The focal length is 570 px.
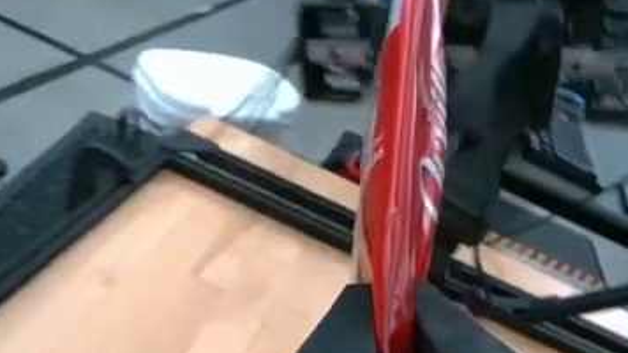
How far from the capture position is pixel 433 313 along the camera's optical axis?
8.9cm

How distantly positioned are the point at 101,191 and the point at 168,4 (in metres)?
3.243

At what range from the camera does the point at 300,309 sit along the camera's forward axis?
615 mm

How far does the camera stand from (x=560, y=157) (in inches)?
40.13

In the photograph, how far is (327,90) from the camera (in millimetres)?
333

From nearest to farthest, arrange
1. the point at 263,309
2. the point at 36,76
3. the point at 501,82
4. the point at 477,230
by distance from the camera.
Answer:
the point at 501,82 → the point at 263,309 → the point at 477,230 → the point at 36,76

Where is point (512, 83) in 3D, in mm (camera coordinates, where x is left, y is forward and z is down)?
(-89, 257, -41)

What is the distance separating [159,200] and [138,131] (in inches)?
25.77

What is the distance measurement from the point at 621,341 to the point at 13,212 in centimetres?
96.6

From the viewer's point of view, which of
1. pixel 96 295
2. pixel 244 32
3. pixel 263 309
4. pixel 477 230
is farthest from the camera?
pixel 244 32

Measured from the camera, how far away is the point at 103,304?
534 millimetres

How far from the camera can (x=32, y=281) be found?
1.730ft

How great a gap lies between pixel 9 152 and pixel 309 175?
153.2cm

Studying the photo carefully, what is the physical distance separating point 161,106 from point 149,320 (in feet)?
3.087

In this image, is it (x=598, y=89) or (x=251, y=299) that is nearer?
(x=598, y=89)

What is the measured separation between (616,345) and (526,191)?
33.9 centimetres

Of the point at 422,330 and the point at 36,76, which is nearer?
the point at 422,330

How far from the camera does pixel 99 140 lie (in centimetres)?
123.8

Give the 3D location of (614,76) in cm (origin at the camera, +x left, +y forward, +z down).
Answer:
(-14.1, 26.6, -4.7)

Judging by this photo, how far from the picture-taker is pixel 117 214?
2.102 feet

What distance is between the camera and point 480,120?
25.1cm

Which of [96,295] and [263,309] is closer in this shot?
[96,295]

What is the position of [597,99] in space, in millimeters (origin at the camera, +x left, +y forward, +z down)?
(-137, 275, -37)
